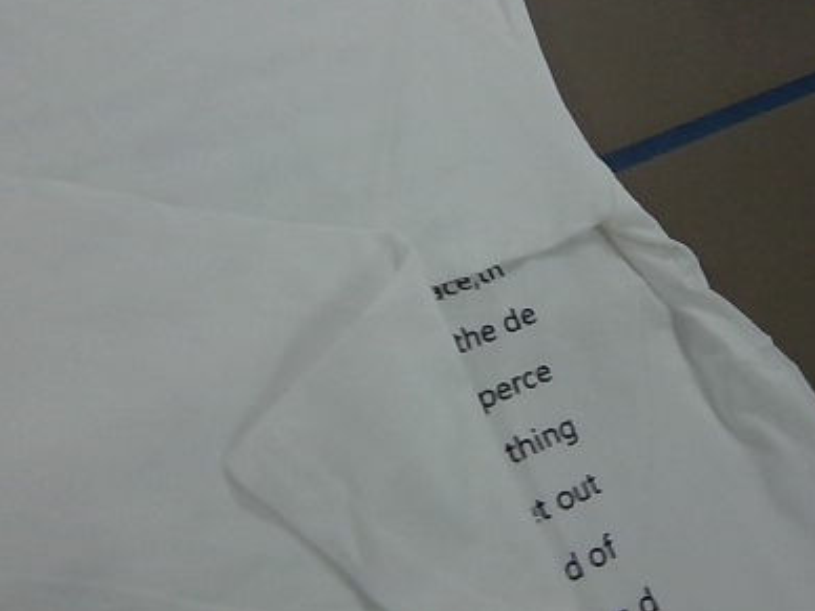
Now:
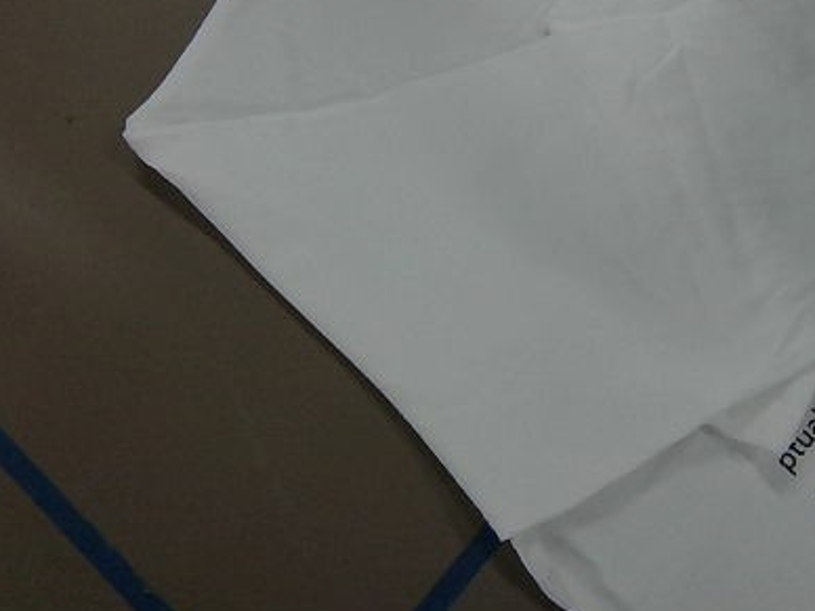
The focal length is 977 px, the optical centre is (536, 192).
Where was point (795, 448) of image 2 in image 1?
out of view
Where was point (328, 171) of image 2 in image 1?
out of view
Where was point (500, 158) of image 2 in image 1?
out of view
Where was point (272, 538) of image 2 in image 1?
out of view
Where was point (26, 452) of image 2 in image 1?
out of view
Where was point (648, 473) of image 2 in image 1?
out of view
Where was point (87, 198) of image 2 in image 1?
out of view
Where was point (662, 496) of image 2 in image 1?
out of view
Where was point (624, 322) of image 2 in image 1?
out of view
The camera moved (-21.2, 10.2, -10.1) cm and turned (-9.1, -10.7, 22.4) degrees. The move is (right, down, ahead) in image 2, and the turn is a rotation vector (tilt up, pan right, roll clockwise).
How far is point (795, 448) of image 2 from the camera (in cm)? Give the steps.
Match in image 1: out of view, so can't triangulate
Depth by eye ≈ 41.1 cm
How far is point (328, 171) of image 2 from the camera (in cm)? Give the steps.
Match in image 1: out of view, so can't triangulate
Depth by eye ≈ 46.3 cm
